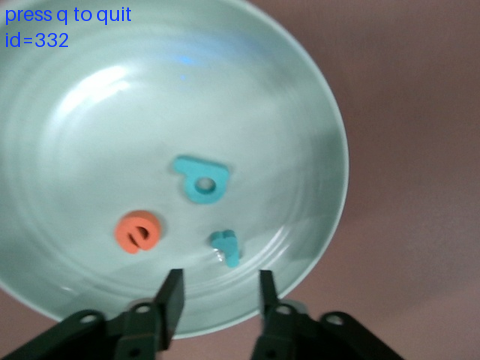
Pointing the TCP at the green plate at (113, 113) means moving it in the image up.
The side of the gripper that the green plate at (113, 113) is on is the left.
